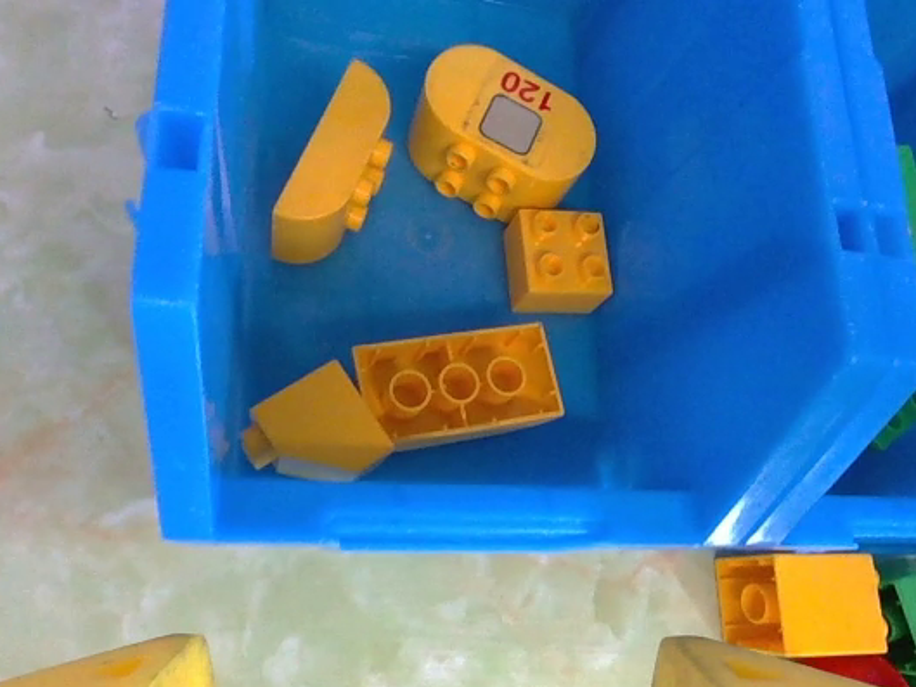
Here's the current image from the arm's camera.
The true width of the yellow brick @ [556, 251] is 1.4 inches.
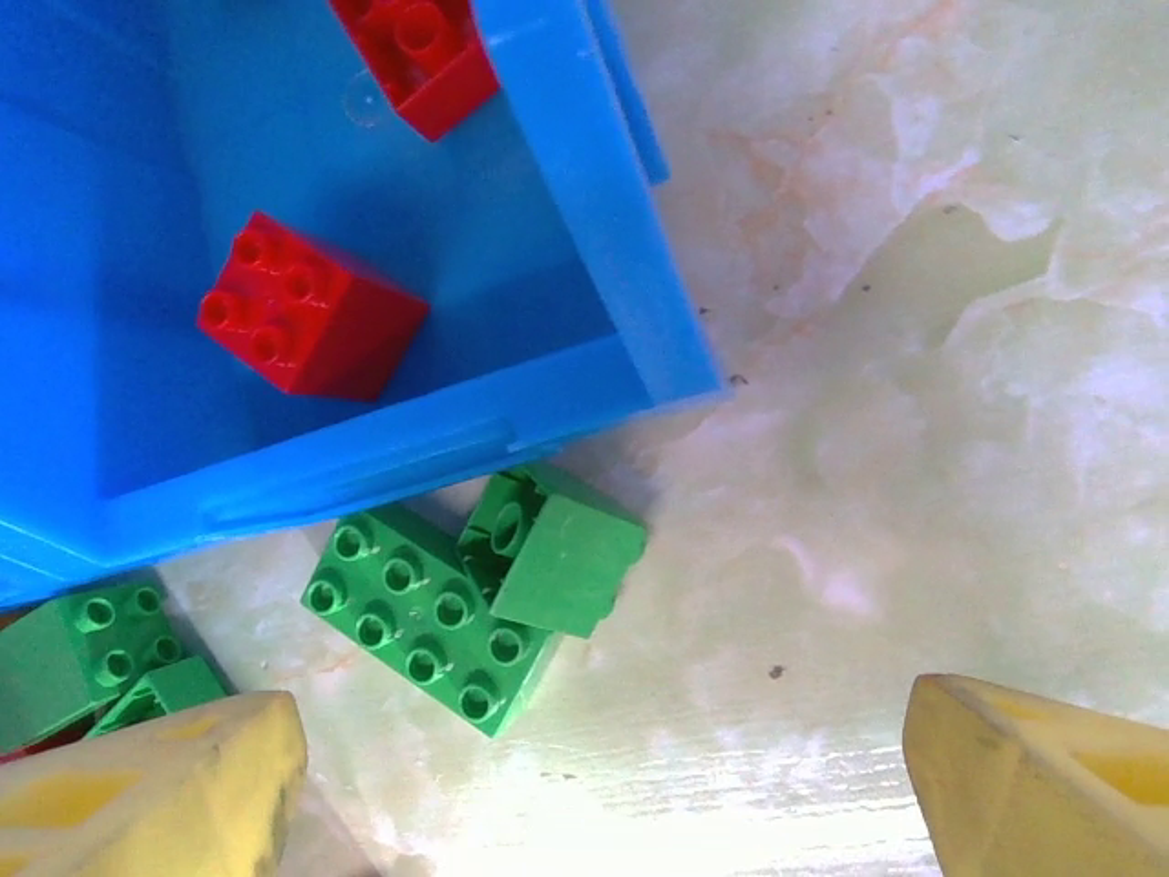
The true width of the long red lego @ [322, 327] is 1.8 inches.
